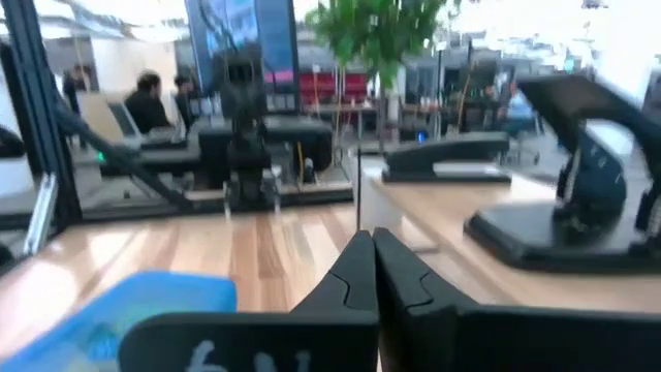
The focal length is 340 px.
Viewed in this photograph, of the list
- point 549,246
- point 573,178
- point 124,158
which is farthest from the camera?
point 124,158

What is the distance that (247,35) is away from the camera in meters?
1.031

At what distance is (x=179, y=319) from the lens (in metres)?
0.035

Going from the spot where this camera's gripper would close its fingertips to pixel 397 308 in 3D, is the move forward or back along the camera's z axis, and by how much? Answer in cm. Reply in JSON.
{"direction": "back", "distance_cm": 3.9}

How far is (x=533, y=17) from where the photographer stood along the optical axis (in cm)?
365.8

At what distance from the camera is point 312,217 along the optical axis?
723 millimetres

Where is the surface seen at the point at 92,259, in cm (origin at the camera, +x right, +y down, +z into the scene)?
(-39.0, 11.7, 53.9)

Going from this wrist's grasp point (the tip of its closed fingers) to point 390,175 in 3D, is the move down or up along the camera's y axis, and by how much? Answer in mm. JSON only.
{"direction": "up", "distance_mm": 34}

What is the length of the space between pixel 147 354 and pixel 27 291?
1.916 feet

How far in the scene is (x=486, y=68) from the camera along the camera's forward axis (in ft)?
12.575

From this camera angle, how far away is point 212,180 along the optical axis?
108.8cm

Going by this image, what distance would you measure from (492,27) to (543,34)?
0.547 meters

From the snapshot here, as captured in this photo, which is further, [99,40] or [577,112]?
[99,40]

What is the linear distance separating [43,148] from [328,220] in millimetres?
577

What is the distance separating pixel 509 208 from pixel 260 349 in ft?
0.960

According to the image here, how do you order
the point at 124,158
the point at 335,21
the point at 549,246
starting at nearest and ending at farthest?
1. the point at 549,246
2. the point at 335,21
3. the point at 124,158

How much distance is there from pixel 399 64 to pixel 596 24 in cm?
424.1

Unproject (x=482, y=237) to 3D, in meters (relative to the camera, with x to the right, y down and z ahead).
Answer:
(0.110, 0.037, 0.247)

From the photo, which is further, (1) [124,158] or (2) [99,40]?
(2) [99,40]

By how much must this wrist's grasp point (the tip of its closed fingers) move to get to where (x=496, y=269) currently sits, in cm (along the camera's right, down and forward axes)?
(9.3, 3.3, 10.4)

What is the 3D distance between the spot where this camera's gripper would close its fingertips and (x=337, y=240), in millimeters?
507

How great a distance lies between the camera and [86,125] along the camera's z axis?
0.678 meters

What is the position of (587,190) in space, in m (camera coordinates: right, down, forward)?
(0.202, 0.003, 0.266)

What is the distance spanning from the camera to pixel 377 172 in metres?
0.464

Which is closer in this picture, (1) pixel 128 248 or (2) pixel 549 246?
(2) pixel 549 246

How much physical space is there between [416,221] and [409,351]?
0.845 feet

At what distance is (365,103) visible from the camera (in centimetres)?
372.7
